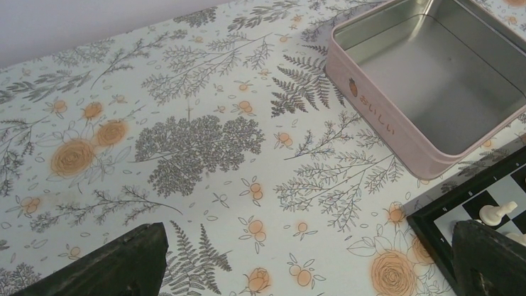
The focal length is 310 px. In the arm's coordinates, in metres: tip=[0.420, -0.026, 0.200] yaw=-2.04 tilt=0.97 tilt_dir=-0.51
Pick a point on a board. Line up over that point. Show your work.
Board: at (496, 187)
Spot straight below the gripper: (296, 282)
Offset right in the picture ≈ 0.188 m
Offset up in the picture ≈ 0.080 m
Picture right, in the arm's axes = (cos(yaw), sin(yaw)) = (cos(-2.04), sin(-2.04)) = (-0.452, -0.892)
Picture up, in the arm's axes = (-sin(yaw), cos(yaw)) = (0.892, -0.452)
Move = offset right × picture right + offset up × picture up = 0.188 × (-0.452, -0.892) + 0.080 × (0.892, -0.452) = (-0.014, -0.204) m
Target = tip + move = (0.420, -0.026) + (-0.014, -0.204) = (0.406, -0.230) m
Length of the move = √((-0.014)² + (-0.204)²) = 0.204 m
Lined up already (within 0.02 m)? 0.204 ≥ 0.02, so no
